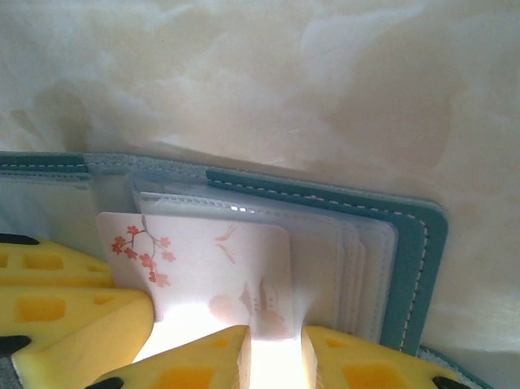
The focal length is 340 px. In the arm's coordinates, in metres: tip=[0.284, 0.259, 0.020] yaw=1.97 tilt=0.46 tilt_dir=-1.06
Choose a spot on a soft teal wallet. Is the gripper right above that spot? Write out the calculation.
Soft teal wallet: at (416, 252)
Spot straight below the gripper: (284, 331)
Offset right in the image ≈ 0.029 m
Offset up in the image ≈ 0.032 m
Image right, in the arm's axes = (cos(yaw), sin(yaw)) = (cos(1.97), sin(1.97)) = (-0.389, 0.921)
Image up, in the arm's axes = (-sin(yaw), cos(yaw)) = (-0.921, -0.389)
Move = offset right · image right + offset up · image up = 0.029 · (-0.389, 0.921) + 0.032 · (-0.921, -0.389) = (-0.041, 0.014) m
Goal = tip + move = (0.284, 0.259) + (-0.041, 0.014) = (0.243, 0.273) m
Distance to move = √((-0.041)² + 0.014²) = 0.043 m
Lined up (within 0.02 m)? 0.043 ≥ 0.02, so no
